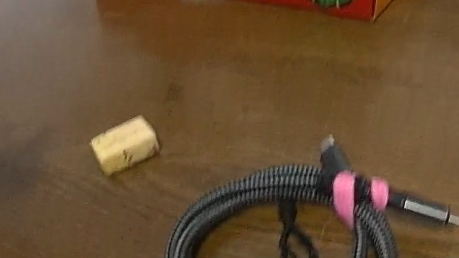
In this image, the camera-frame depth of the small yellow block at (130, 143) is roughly 22 cm.
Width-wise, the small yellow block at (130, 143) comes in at 3 cm.
